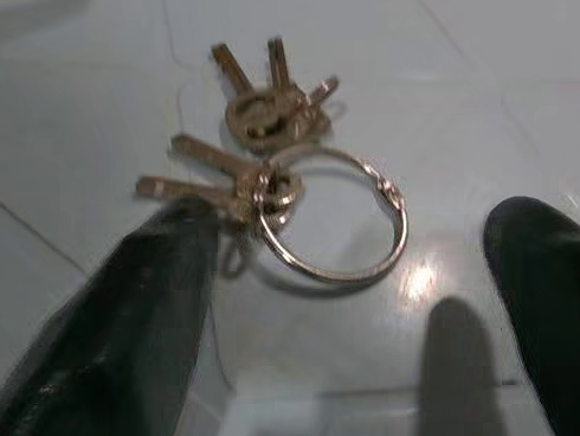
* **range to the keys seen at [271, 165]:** 131 millimetres.
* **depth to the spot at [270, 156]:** 135 millimetres.
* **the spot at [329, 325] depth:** 110 millimetres.
